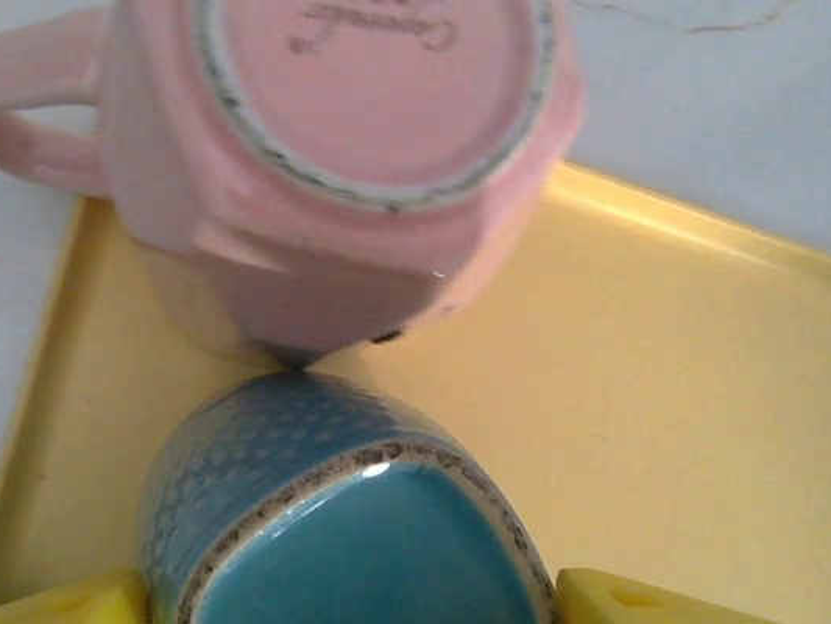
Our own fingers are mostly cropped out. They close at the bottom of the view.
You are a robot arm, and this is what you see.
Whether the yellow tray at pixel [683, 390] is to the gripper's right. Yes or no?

yes

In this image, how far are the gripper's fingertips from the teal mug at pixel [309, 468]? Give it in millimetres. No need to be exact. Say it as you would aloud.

twenty-seven millimetres

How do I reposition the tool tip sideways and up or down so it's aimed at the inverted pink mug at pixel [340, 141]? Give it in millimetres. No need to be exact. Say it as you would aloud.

left two millimetres, up sixty-five millimetres

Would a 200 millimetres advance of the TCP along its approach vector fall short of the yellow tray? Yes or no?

no

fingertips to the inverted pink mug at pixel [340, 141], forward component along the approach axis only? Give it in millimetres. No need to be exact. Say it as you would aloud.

nine millimetres

